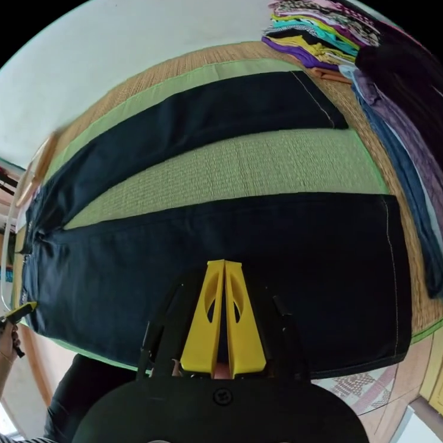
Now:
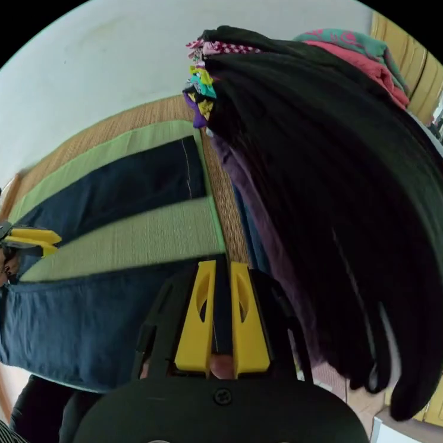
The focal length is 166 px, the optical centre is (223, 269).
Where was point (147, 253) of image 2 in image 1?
[302, 177]
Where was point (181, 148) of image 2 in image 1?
[295, 79]
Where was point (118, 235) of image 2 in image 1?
[247, 153]
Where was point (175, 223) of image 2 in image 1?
[328, 149]
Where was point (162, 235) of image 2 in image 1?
[317, 159]
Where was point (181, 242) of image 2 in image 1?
[342, 172]
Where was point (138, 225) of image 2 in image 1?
[277, 143]
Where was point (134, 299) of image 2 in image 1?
[294, 237]
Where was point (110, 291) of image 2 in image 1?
[248, 225]
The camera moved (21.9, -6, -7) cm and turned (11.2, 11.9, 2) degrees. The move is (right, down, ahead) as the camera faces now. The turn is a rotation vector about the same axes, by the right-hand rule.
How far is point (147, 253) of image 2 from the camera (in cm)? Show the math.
Match in image 1: (302, 177)
Lens distortion: too large to triangulate
Depth by eye ~ 31.6 cm
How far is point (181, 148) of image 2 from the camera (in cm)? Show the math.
Match in image 1: (295, 79)
Lens distortion: too large to triangulate
Depth by eye ~ 40.0 cm
